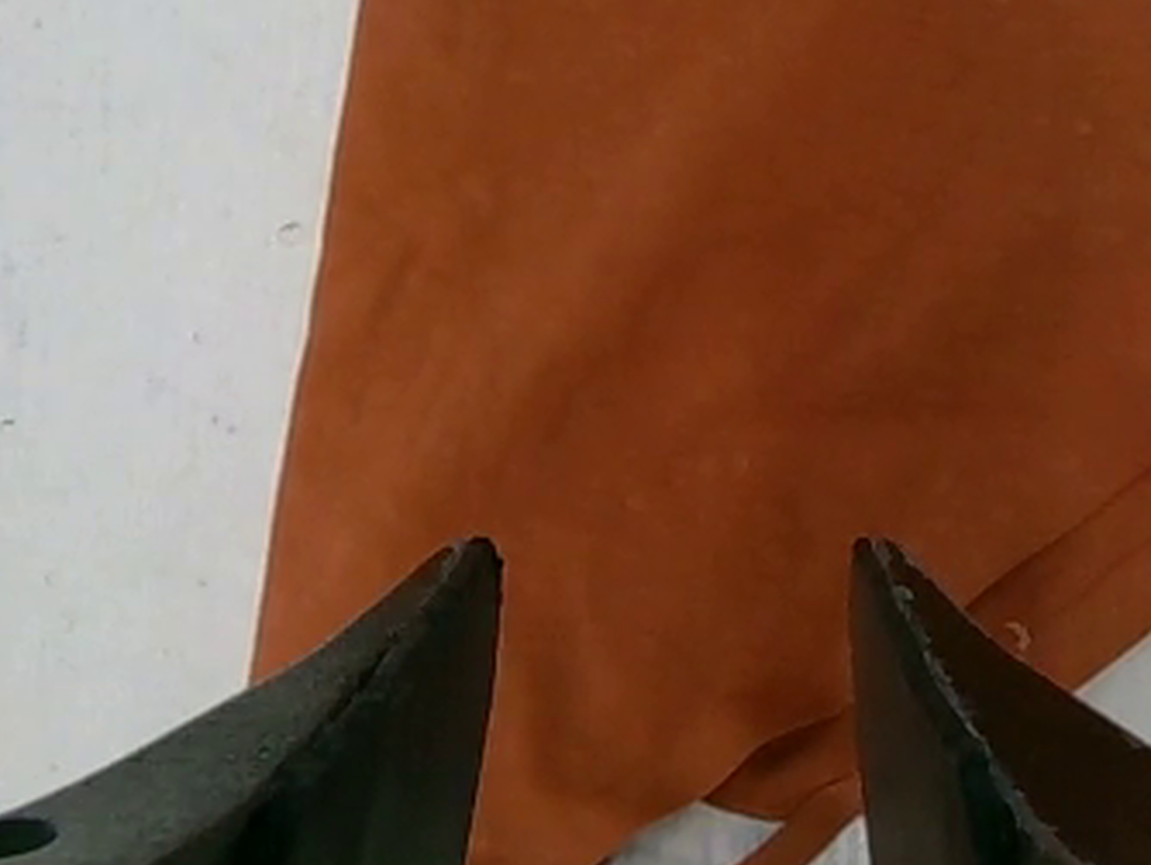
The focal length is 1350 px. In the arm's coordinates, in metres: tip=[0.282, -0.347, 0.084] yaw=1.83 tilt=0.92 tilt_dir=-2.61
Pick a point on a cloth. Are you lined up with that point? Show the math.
Cloth: pixel (894, 115)
Where the gripper would land if it went straight down: (829, 515)
Offset right in the image ≈ 0.010 m
Offset up in the image ≈ 0.061 m
Image right, in the arm's axes = (cos(yaw), sin(yaw)) = (cos(1.83), sin(1.83)) = (-0.256, 0.967)
Image up, in the arm's axes = (-sin(yaw), cos(yaw)) = (-0.967, -0.256)
Move = offset right × image right + offset up × image up = 0.010 × (-0.256, 0.967) + 0.061 × (-0.967, -0.256) = (-0.062, -0.006) m
Goal = tip + move = (0.282, -0.347) + (-0.062, -0.006) = (0.220, -0.353) m
Length of the move = √((-0.062)² + (-0.006)²) = 0.062 m
Lined up (within 0.02 m)? 0.062 ≥ 0.02, so no
